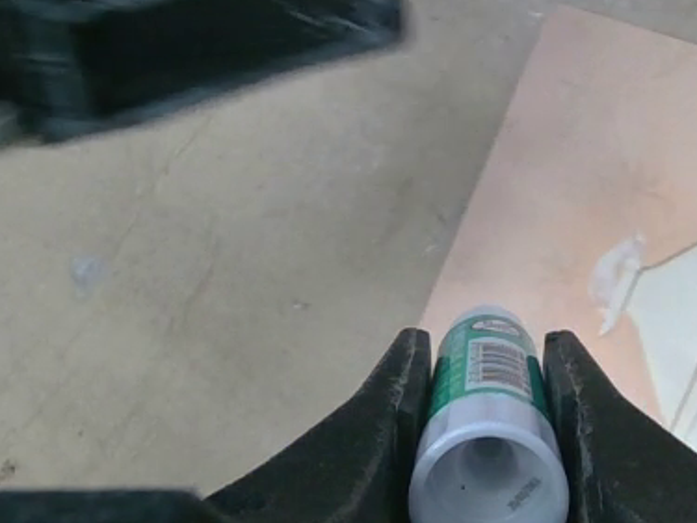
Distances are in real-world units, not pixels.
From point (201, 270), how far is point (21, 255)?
0.088 m

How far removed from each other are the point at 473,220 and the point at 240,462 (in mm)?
124

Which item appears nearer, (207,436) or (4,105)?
(4,105)

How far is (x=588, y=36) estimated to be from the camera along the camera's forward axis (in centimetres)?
25.8

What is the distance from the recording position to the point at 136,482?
1.071 ft

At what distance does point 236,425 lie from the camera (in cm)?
30.9

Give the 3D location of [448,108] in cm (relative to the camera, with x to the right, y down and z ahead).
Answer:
(3.5, -5.3, 28.1)

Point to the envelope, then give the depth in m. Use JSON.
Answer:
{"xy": [664, 151], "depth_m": 0.244}

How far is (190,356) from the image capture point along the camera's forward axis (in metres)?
0.321

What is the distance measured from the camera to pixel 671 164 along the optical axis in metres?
0.243

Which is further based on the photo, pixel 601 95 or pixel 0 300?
pixel 0 300

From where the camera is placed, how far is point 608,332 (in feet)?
0.810

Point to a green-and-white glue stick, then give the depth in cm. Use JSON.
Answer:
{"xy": [489, 456], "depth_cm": 10.4}

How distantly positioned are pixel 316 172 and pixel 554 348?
17.1cm

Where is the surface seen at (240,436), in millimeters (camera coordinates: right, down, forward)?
(-38, 64, 308)

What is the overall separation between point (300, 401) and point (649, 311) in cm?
12.9

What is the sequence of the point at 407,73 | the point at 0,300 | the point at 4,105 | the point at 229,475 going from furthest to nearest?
the point at 0,300, the point at 229,475, the point at 407,73, the point at 4,105

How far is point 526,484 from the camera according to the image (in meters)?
0.100

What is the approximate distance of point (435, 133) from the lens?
11.11 inches
